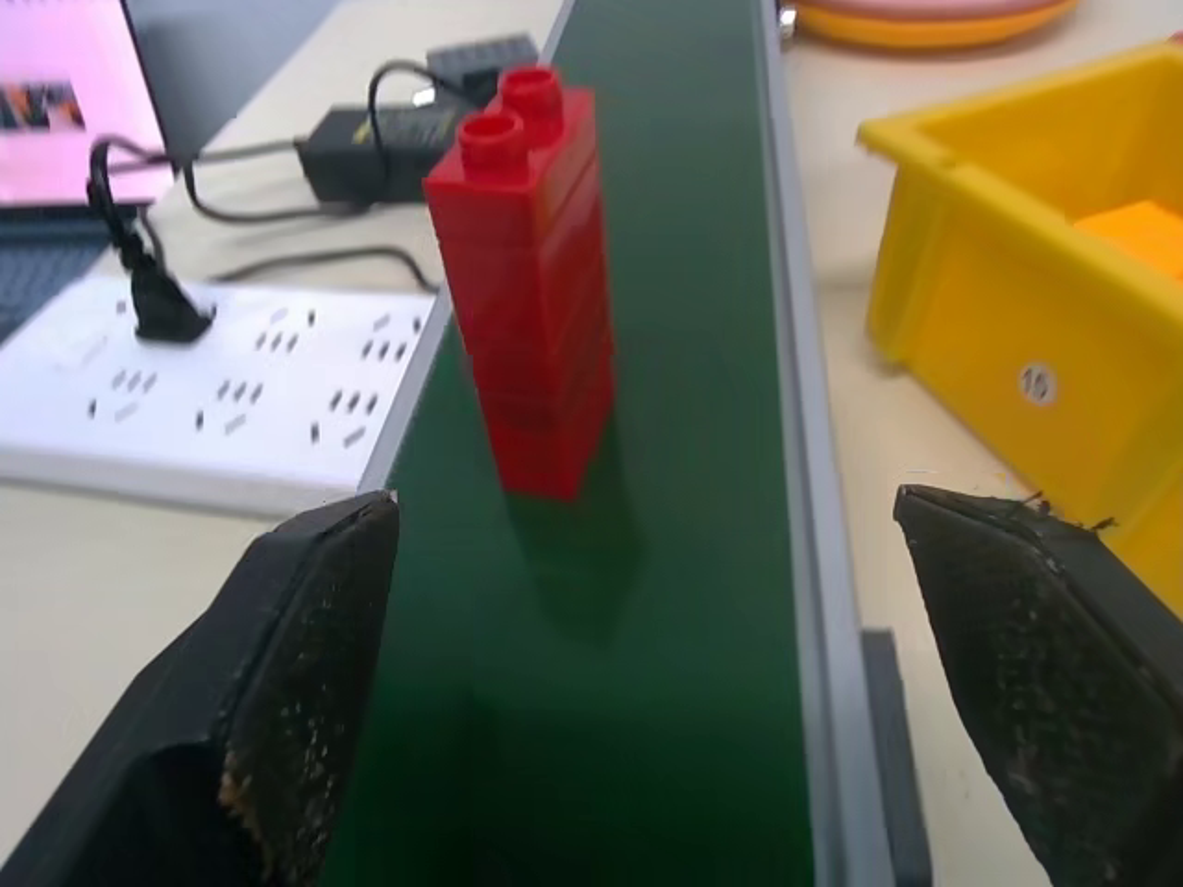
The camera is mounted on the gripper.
What is the distance between the camera and the block at 527,307? I need it in cm. No need to be exact. Tell me briefly.
It's 12 cm away.
Longest visible extent of the block at 527,307? I need it in cm. No need to be exact. Tell me briefly.
around 8 cm
